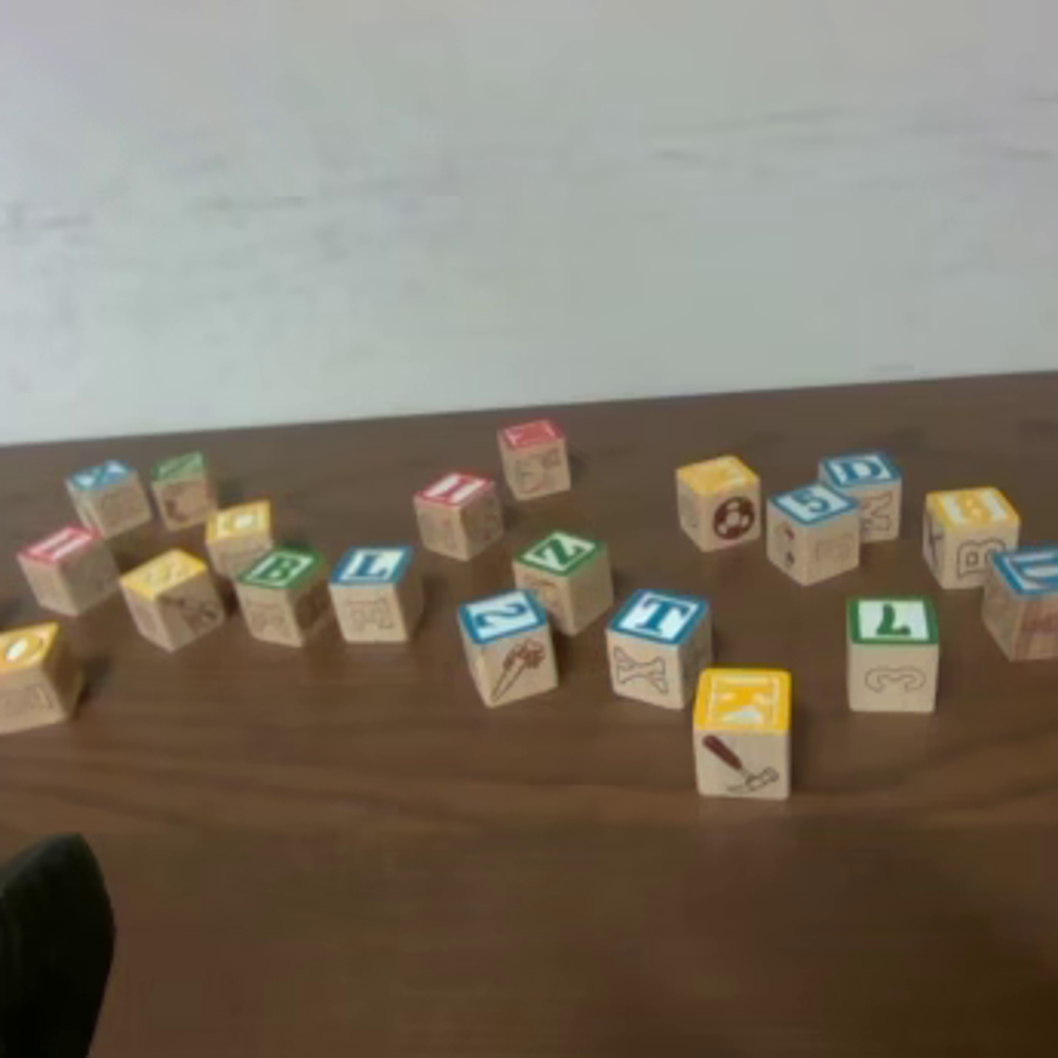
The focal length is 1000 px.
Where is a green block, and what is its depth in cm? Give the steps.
Location: (884, 617)
Edges: (851, 619), (936, 619)
Size in pixels = 936 - 851 = 85 px
Real size ≈ 2.9 cm
Distance from the camera = focal length * real size / size in pixels = 1000 * 2.9 / 85 = 34.1 cm
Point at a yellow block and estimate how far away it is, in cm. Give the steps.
Location: (740, 694)
Edges: (698, 698), (790, 702)
Size in pixels = sqrt((790 - 698)^2 + (702 - 698)^2) = 92 px
Real size ≈ 2.9 cm
Distance from the camera = focal length * real size / size in pixels = 1000 * 2.9 / 92 = 31.5 cm
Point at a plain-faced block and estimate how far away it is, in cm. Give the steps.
Location: (1041, 593)
Edges: (1041, 547), (1041, 657)
Size in pixels = 657 - 547 = 110 px
Real size ≈ 4.1 cm
Distance from the camera = focal length * real size / size in pixels = 1000 * 4.1 / 110 = 37.3 cm
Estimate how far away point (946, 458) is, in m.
0.508
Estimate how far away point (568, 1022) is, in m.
0.266
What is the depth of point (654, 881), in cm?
30.3
